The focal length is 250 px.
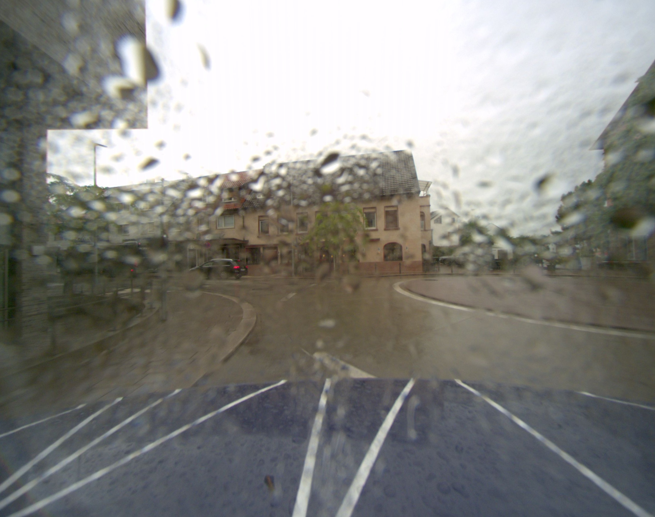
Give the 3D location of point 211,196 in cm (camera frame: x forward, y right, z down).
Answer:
(2856, -1328, -709)

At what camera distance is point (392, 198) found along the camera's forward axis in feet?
68.6

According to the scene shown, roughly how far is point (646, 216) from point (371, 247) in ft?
55.8

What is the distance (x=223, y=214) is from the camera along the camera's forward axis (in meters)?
25.5

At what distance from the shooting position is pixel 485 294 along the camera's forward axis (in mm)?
8617

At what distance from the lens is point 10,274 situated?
22.1 ft

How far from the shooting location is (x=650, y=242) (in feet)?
68.2

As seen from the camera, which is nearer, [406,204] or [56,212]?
[56,212]

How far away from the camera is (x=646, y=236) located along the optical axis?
69.0 ft

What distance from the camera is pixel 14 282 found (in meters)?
6.84

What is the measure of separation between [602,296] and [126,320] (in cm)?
1546

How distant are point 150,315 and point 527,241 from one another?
1075 inches

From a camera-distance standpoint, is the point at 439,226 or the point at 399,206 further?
the point at 439,226

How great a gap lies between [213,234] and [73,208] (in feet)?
44.7

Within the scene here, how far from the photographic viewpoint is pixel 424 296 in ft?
27.1

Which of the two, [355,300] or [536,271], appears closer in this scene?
[355,300]

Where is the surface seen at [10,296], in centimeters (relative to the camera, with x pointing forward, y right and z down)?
(676, -843, 101)

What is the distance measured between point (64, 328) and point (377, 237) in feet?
62.0

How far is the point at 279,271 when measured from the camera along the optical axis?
926 inches

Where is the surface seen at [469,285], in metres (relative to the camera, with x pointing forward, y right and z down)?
(11.06, 6.28, 1.17)

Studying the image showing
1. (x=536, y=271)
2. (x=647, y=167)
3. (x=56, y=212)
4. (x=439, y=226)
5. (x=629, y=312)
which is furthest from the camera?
(x=439, y=226)

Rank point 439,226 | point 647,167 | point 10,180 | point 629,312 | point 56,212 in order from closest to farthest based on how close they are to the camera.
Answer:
point 629,312, point 10,180, point 56,212, point 647,167, point 439,226

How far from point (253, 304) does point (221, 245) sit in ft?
59.7
